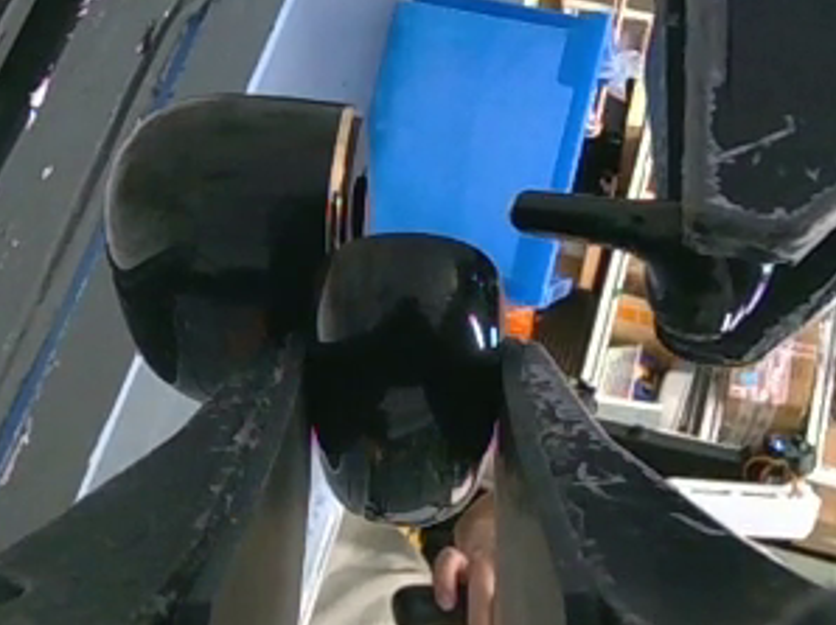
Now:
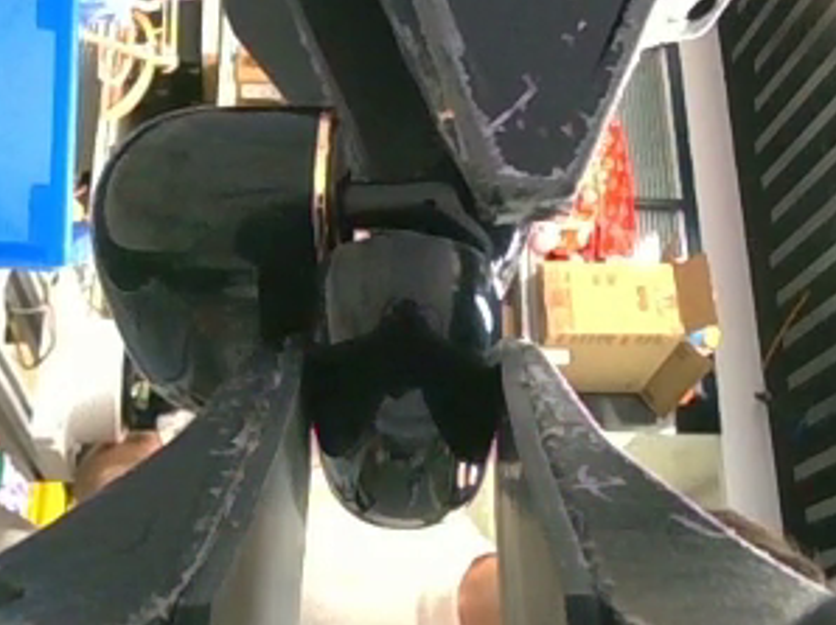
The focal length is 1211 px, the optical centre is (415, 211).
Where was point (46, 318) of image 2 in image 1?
hidden
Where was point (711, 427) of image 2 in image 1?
out of view
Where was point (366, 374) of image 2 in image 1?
on the gripper
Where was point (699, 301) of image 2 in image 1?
out of view
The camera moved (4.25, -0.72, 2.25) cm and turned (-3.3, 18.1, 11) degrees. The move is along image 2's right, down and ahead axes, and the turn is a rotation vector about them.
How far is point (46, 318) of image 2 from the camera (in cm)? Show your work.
Same point in image 1: hidden, so can't triangulate
Depth by eye ~ 100.9 cm
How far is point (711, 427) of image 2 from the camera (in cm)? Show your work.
Same point in image 1: out of view, so can't triangulate
Depth by eye ~ 427.3 cm
